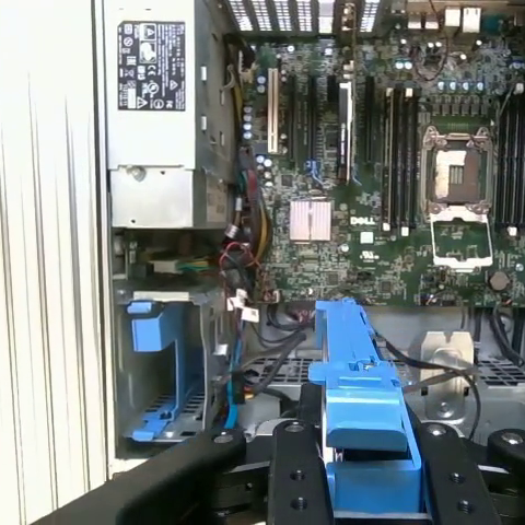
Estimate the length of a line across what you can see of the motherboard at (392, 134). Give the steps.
Real size ≈ 29.8 cm
Edge pixels: (391, 304), (393, 27)
Size in pixels = √((393 - 391)² + (304 - 27)²) = 277 px
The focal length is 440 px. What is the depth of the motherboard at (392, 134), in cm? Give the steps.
Depth = focal length · real size / size in pixels = 440 · 29.8 / 277 = 47.3 cm
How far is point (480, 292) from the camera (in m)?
0.49
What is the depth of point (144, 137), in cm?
32.4
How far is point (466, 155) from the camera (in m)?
0.47
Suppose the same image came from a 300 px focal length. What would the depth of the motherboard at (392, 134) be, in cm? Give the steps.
Depth = focal length · real size / size in pixels = 300 · 29.8 / 277 = 32.3 cm
